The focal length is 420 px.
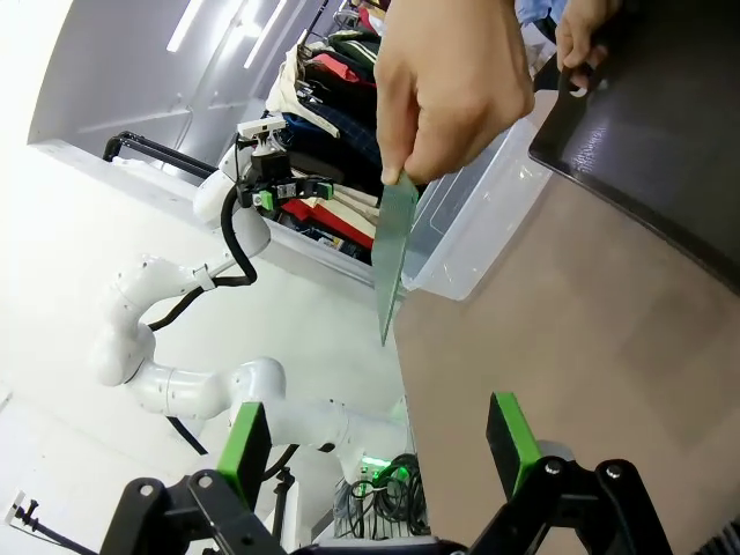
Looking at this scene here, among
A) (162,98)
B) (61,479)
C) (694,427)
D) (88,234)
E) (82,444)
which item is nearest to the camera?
(694,427)

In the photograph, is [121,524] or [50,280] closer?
[121,524]

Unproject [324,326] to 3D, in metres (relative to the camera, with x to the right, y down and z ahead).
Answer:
(-0.226, 0.194, 2.022)

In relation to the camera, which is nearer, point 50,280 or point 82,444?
point 50,280

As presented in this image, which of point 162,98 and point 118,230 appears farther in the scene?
point 162,98

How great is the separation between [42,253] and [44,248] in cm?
4.8

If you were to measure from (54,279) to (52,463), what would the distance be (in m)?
1.35

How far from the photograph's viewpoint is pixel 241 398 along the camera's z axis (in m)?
0.82

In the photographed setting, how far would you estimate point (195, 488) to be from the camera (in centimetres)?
9.1

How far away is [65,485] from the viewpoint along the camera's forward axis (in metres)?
2.02

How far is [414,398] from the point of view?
2.261 feet

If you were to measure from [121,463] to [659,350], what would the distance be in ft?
10.41

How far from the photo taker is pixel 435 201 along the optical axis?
728mm

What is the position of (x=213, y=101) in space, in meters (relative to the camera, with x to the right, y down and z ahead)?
(-1.821, -2.150, 4.265)

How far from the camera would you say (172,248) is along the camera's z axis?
1.78 metres

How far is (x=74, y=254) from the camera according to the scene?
1774 millimetres

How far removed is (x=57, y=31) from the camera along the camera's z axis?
4.136 ft

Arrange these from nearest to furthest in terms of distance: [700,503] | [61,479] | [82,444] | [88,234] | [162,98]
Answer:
[700,503], [88,234], [61,479], [82,444], [162,98]

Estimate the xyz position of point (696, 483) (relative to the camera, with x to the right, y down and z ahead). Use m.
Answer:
(0.233, 0.141, 0.207)

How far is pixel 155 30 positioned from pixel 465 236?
278.1 cm

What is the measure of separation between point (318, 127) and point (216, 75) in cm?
304.7

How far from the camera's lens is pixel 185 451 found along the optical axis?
240.1cm

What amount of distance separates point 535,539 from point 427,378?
617 millimetres
